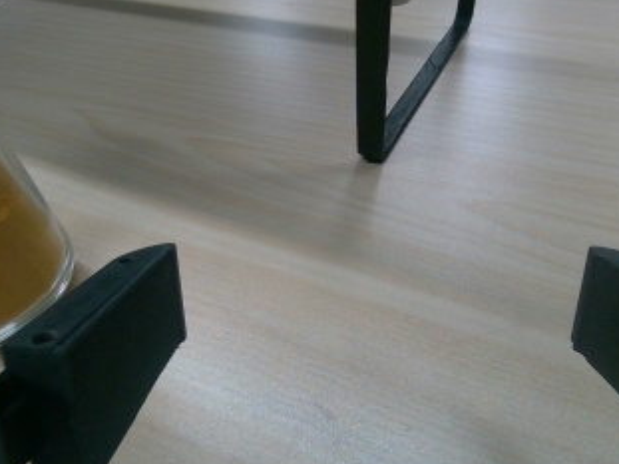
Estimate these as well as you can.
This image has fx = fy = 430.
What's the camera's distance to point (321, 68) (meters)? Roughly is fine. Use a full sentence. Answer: Point (321, 68) sits 0.37 meters from the camera.
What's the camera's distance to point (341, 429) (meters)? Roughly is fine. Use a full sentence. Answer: Point (341, 429) sits 0.16 meters from the camera.
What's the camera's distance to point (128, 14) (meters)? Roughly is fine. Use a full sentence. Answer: Point (128, 14) sits 0.48 meters from the camera.
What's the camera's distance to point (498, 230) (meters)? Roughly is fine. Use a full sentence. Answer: Point (498, 230) sits 0.22 meters from the camera.
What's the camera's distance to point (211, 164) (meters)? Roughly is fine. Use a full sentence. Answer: Point (211, 164) sits 0.28 meters from the camera.
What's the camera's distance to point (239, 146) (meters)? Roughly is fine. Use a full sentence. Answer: Point (239, 146) sits 0.29 meters from the camera.
